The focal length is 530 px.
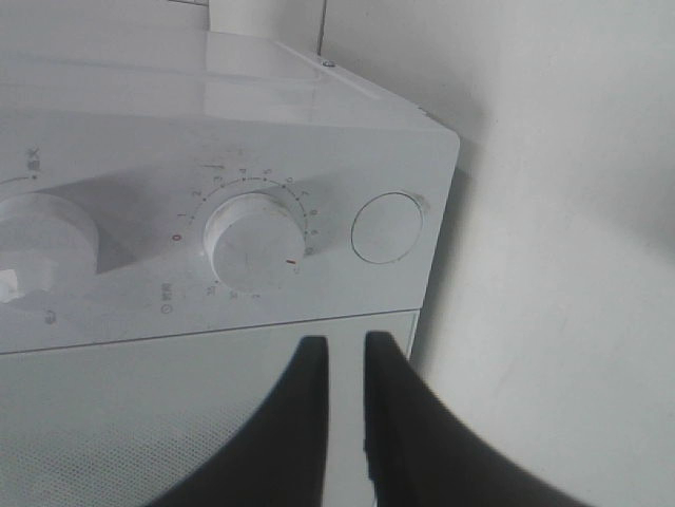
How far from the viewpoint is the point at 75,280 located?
18.3 centimetres

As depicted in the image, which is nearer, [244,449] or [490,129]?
[244,449]

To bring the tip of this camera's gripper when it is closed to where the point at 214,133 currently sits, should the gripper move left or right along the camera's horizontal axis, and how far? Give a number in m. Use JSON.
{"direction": "left", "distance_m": 0.045}

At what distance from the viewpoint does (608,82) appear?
0.596 ft

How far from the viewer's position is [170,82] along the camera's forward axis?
233 mm

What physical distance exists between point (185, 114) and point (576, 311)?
0.16 m

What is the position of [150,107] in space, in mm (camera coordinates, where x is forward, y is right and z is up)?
(192, -68, 46)

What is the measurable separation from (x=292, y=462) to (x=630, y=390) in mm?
142

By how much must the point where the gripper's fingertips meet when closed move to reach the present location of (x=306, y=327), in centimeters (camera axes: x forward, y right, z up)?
(12.6, -1.5, -1.2)

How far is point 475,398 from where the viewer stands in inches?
9.54

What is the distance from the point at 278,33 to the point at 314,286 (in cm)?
38.1

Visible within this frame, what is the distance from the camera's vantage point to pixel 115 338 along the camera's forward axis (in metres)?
0.22

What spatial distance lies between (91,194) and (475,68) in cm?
17.7

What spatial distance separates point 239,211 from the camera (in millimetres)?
196

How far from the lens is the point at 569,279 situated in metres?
0.19

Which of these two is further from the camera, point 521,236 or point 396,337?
point 396,337

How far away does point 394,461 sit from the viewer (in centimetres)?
8.1

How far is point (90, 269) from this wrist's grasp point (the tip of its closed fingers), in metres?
0.11

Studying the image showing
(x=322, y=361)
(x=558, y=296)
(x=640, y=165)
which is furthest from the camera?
(x=558, y=296)

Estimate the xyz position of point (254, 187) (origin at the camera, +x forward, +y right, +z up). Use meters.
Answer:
(0.206, -0.033, 0.018)

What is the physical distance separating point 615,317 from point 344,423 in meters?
0.16

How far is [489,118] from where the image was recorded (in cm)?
24.0

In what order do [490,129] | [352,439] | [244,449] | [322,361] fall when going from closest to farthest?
[244,449] → [322,361] → [490,129] → [352,439]

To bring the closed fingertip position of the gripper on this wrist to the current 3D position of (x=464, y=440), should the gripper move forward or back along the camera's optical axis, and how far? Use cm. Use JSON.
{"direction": "back", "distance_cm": 4.7}

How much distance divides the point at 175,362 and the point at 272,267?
68 millimetres

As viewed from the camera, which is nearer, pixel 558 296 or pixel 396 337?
pixel 558 296

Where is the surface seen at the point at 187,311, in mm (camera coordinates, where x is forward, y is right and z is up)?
(222, -63, -32)
